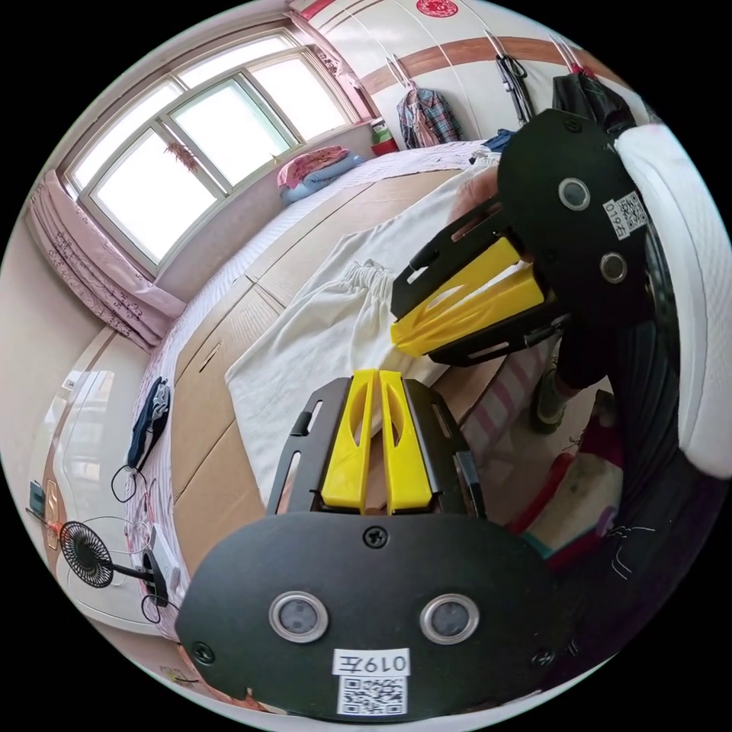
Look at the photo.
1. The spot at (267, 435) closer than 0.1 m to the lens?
no
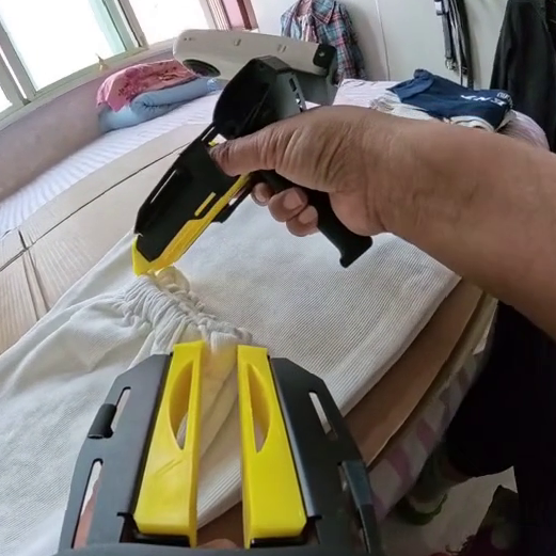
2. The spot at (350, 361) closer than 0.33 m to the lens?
yes
